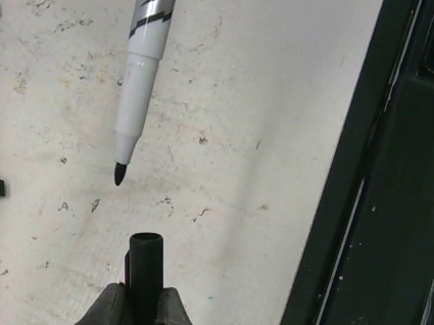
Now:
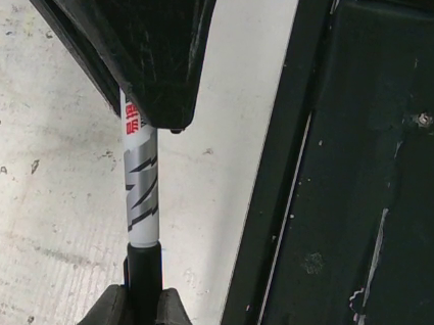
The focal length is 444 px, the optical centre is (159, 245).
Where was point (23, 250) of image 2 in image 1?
[77, 285]
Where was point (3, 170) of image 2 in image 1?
[64, 206]
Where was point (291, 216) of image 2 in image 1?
[340, 277]
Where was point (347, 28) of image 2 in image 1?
[407, 100]
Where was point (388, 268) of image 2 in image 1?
out of view
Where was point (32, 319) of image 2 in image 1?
out of view
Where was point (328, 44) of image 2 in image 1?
[387, 114]
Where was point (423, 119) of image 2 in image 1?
out of view
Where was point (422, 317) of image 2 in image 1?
out of view
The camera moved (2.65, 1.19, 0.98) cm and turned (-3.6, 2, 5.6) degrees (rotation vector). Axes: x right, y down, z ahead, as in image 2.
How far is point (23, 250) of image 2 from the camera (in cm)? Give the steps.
Same point in image 1: (77, 285)
Lens distortion: small
Without the rotation = (77, 285) rotated by (3.6, -2, -5.6) degrees = (64, 266)
Shift in x = 64 - 23 = 41 px
Pixels from centre = 64 - 159 = -95 px
Depth = (focal length · move right - pixels from centre · move ahead) / shift = (444 · 2.65 - (-95) · 0.98) / 41 = (1176.6 - (-93.1)) / 41 = 1269.7 / 41 = 31.0 cm
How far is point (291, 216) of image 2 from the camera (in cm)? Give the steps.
Same point in image 1: (340, 277)
Lens distortion: small
Without the rotation = (340, 277) rotated by (3.6, -2, -5.6) degrees = (323, 232)
Shift in x = 323 - 291 = 32 px
Pixels from centre = 323 - 159 = 164 px
Depth = (focal length · move right - pixels from centre · move ahead) / shift = (444 · 2.65 - 164 · 0.98) / 32 = (1176.6 - 160.72) / 32 = 1015.88 / 32 = 31.7 cm
